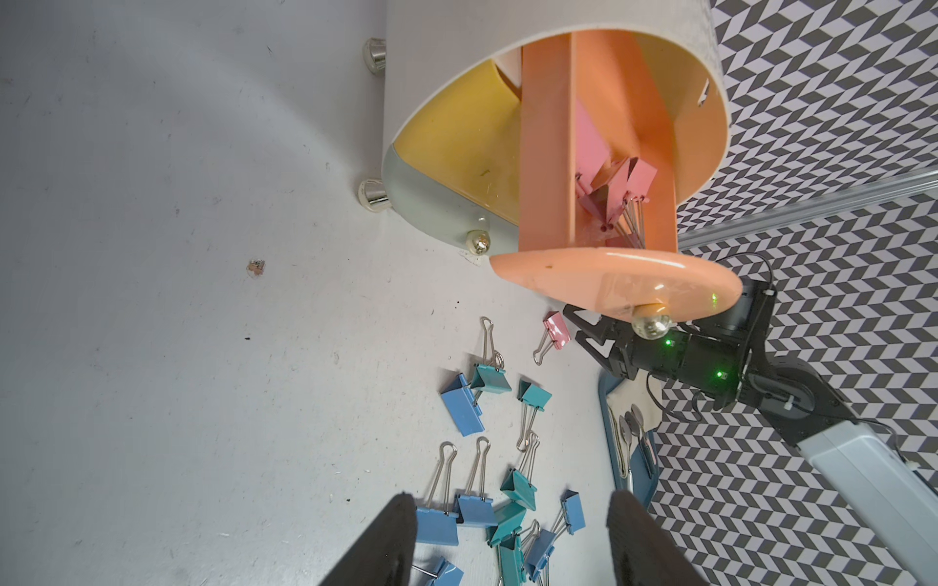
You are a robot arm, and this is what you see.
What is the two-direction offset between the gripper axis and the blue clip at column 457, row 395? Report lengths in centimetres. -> 3.6 cm left and 12.5 cm down
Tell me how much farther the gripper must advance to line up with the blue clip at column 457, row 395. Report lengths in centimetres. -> 19.0 cm
